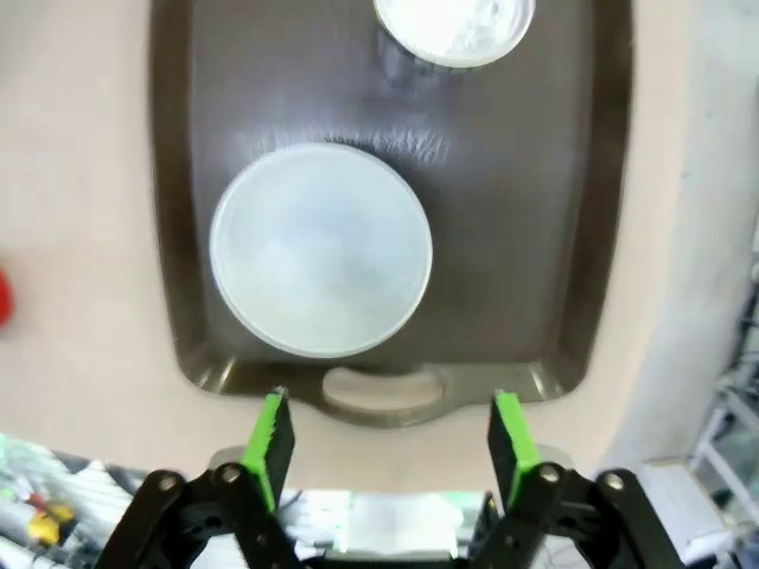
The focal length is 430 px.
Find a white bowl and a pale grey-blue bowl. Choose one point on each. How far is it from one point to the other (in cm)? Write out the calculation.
White bowl: pixel (453, 24), depth ≈ 21.3 cm
Pale grey-blue bowl: pixel (320, 250), depth ≈ 26.7 cm
Gap across the image ≈ 15.2 cm
Depth gap = 26.7 - 21.3 = 5.4 cm
Total distance = sqrt(gap across the image^2 + depth gap^2) = sqrt(15.2^2 + 5.4^2) = 16.1 cm
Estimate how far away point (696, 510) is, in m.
1.261
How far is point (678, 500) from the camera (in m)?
1.330
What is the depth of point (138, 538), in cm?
7.4
